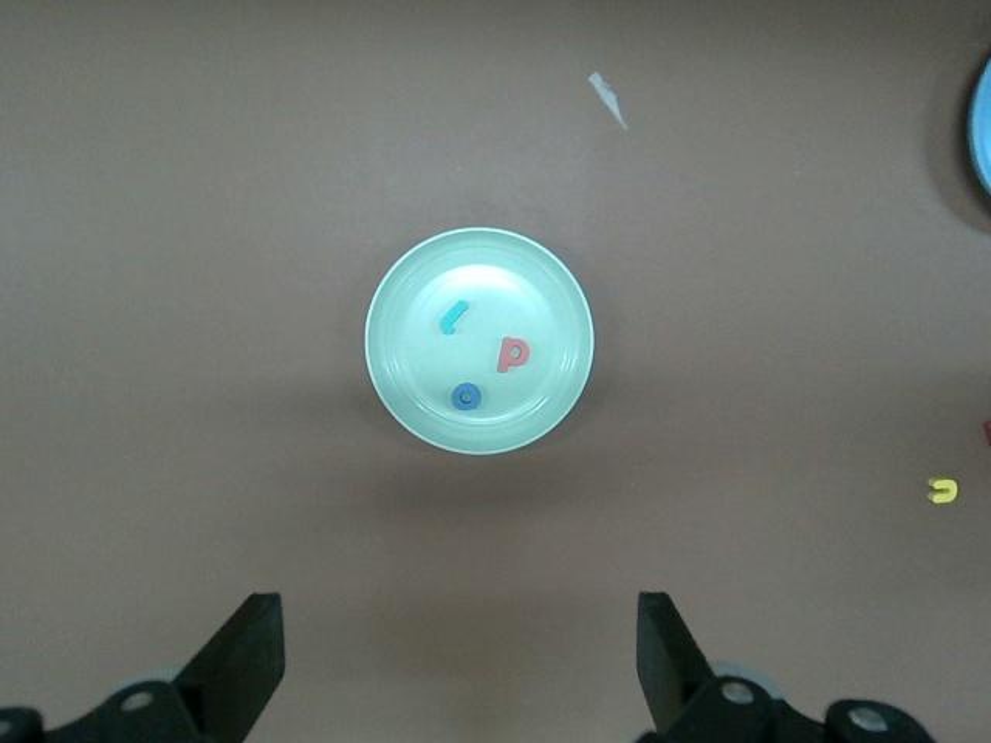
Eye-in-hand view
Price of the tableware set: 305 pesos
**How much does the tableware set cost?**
The tableware set costs 305 pesos.

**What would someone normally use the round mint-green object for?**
Serving or holding food

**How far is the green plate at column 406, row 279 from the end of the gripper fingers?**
389 millimetres

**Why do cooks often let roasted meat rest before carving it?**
Resting helps the meat hold on to its juices when it is cut.

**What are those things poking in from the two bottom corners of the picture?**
Black gripper fingers

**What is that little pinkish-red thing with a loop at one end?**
It looks like a toy letter P.

